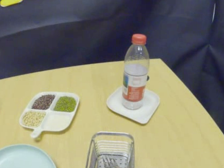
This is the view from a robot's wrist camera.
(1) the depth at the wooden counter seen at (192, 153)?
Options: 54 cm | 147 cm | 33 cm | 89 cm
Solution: 33 cm
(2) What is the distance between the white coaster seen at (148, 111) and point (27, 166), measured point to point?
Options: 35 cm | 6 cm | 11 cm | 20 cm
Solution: 35 cm
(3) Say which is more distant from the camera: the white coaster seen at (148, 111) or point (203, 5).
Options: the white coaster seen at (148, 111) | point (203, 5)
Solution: point (203, 5)
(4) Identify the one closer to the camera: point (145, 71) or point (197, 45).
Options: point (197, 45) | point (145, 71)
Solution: point (145, 71)
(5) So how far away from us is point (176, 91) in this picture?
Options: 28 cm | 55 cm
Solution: 55 cm
